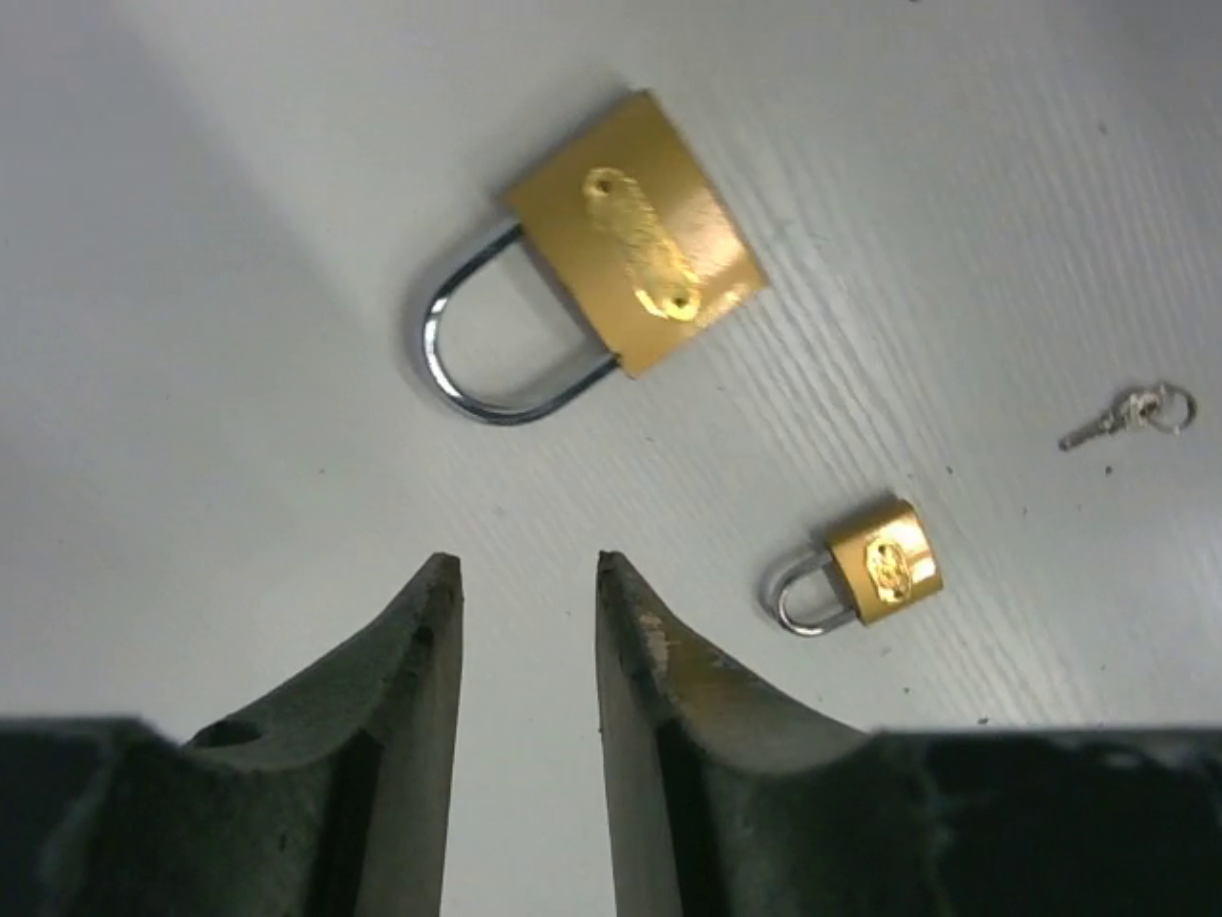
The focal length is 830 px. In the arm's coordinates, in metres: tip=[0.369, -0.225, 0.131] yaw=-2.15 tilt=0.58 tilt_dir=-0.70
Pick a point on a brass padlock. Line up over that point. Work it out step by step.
Brass padlock: at (623, 220)
Going straight down, the gripper lands at: (501, 409)
Gap right in the image ≈ 0.035 m
Gap up in the image ≈ 0.058 m
Image right, in the arm's axes = (cos(yaw), sin(yaw)) = (cos(-2.15), sin(-2.15)) = (-0.547, -0.837)
Image up, in the arm's axes = (-sin(yaw), cos(yaw)) = (0.837, -0.547)
Move = gap right × image right + gap up × image up = 0.035 × (-0.547, -0.837) + 0.058 × (0.837, -0.547) = (0.029, -0.061) m
New position = tip + move = (0.369, -0.225) + (0.029, -0.061) = (0.398, -0.286) m
Length of the move = √(0.029² + (-0.061)²) = 0.068 m
Lined up already (within 0.02 m)? 0.068 ≥ 0.02, so no
